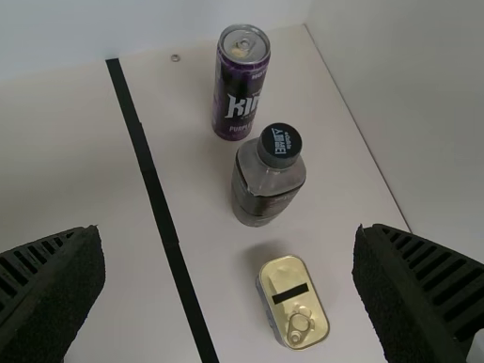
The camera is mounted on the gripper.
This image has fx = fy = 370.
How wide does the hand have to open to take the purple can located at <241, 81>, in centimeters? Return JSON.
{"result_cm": 5.3}
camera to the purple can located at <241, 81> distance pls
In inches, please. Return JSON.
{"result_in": 15.7}
